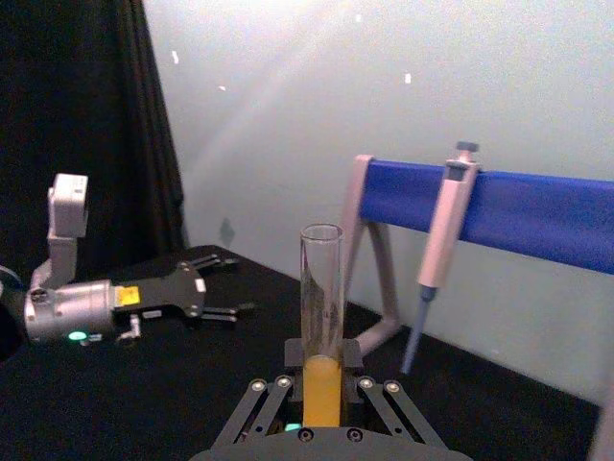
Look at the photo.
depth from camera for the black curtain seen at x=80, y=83 87.8 centimetres
